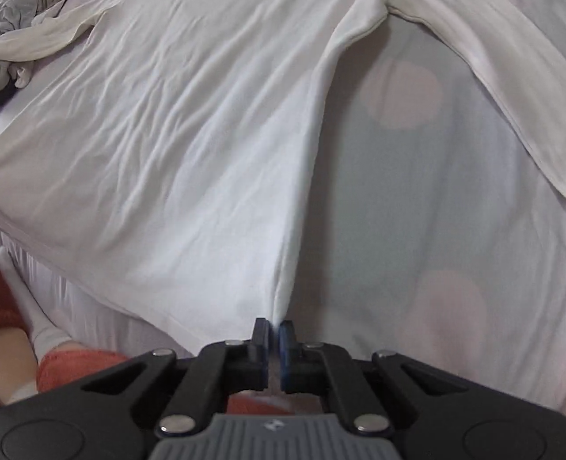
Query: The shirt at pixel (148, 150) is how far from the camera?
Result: 0.30m.
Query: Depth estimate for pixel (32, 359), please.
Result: 0.28m.
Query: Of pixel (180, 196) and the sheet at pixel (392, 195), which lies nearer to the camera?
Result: The sheet at pixel (392, 195).
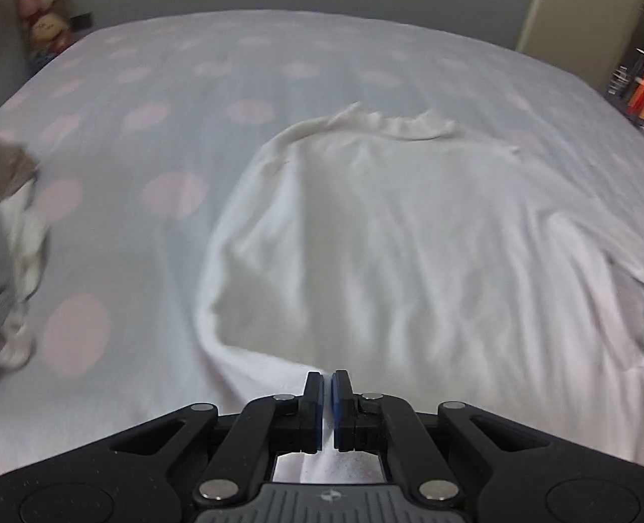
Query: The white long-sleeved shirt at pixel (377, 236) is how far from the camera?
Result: 0.36m.
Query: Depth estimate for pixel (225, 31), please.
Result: 0.75m.
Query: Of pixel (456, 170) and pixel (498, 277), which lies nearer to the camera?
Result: Pixel (498, 277).
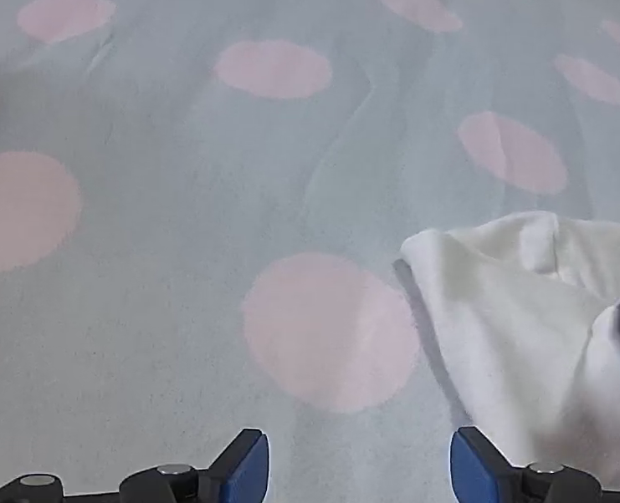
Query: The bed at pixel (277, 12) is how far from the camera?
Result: 0.43m.
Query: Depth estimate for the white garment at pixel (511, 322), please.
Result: 0.25m.
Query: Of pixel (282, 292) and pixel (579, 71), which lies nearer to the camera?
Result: Pixel (282, 292).
